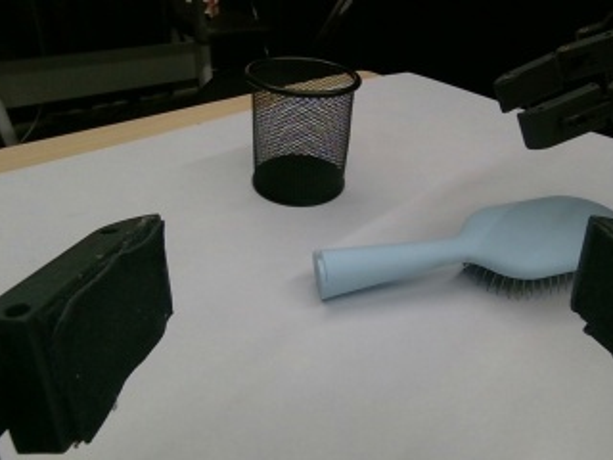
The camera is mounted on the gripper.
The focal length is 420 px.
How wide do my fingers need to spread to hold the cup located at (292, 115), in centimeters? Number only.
7.5

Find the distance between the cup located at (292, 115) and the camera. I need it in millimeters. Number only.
302

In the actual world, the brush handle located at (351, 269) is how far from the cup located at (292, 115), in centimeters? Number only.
12.3

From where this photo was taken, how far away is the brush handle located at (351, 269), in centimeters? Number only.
25.8

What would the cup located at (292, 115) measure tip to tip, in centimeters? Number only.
12.8

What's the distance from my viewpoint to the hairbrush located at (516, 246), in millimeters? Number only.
271

